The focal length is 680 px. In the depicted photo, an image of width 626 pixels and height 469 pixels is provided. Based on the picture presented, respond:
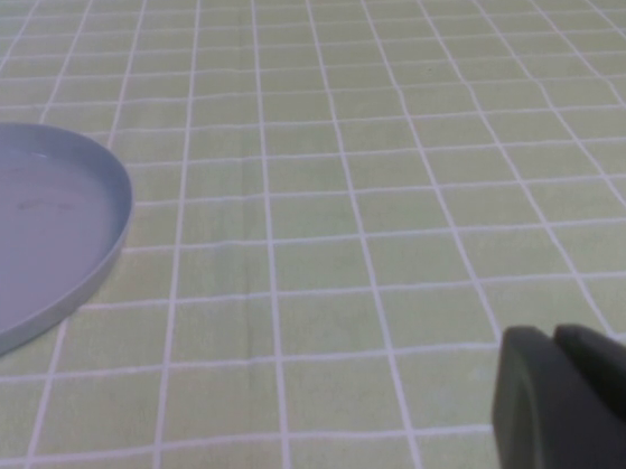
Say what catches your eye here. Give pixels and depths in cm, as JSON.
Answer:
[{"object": "grey-blue plate", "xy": [17, 240], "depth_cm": 35.8}]

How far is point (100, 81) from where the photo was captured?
486 millimetres

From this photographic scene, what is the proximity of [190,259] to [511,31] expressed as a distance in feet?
1.093

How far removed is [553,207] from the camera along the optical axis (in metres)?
0.377

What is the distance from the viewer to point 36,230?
36.4 cm

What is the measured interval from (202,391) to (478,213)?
0.181 m

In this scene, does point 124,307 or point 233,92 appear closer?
point 124,307

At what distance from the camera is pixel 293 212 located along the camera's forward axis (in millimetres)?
376

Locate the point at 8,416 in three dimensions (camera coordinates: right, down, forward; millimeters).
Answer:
(-125, 75, 277)

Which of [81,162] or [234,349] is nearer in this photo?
[234,349]

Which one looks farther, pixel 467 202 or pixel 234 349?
pixel 467 202

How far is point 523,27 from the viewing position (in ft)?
1.779

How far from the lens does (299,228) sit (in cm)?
36.5

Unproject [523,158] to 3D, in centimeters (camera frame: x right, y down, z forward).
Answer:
(12.5, -4.5, 41.2)

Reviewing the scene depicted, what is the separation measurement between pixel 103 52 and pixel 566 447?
50.8 centimetres

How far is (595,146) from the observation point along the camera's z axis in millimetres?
420

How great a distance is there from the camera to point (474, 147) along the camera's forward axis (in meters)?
0.421

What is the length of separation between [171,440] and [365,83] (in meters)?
0.299
